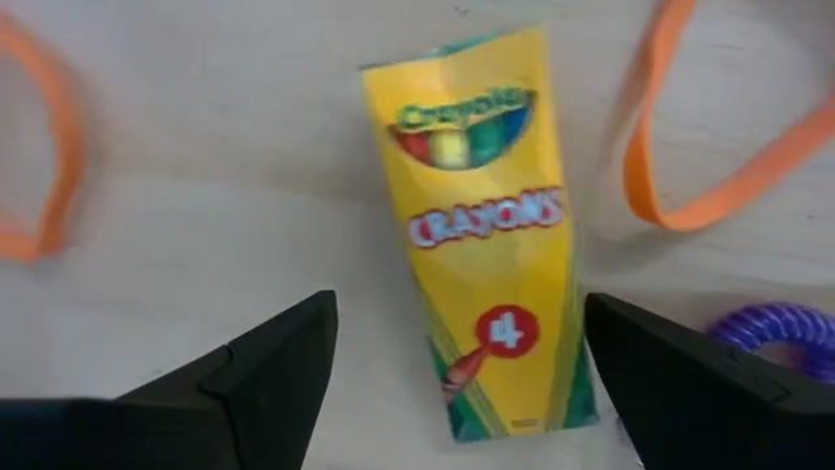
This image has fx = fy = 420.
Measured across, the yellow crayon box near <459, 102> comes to three centimetres.
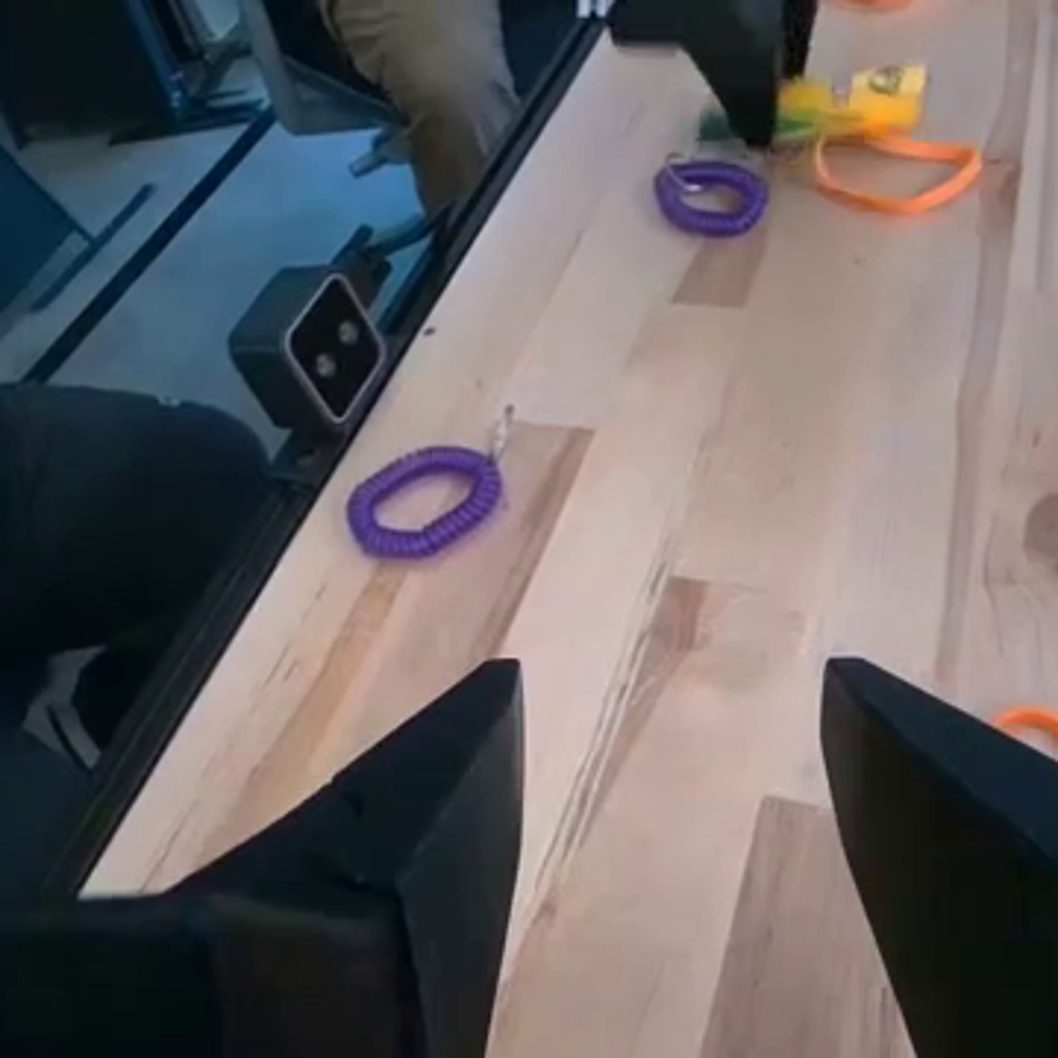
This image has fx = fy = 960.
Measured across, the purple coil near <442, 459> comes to five centimetres.
